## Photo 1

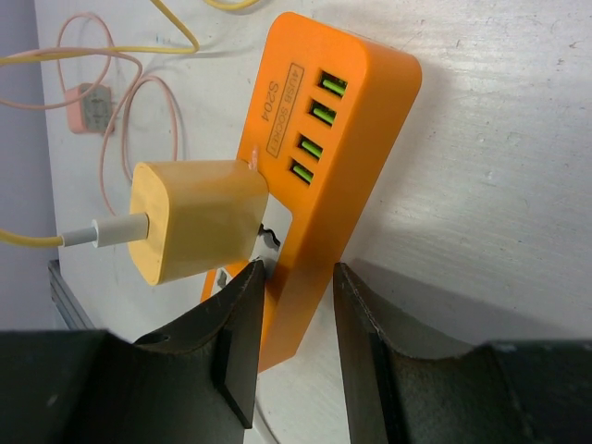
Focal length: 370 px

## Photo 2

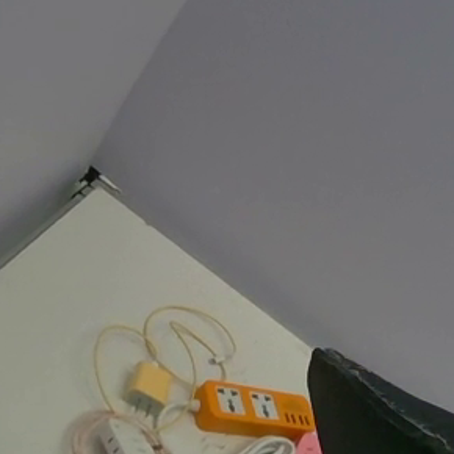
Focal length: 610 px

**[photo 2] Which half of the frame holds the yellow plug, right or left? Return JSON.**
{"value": "left"}

